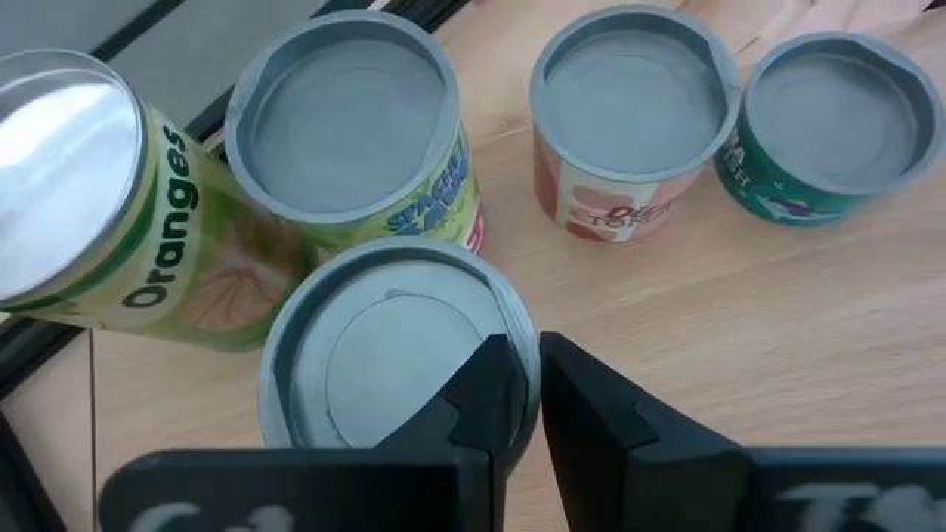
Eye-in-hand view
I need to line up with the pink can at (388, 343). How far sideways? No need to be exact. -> 3 cm left
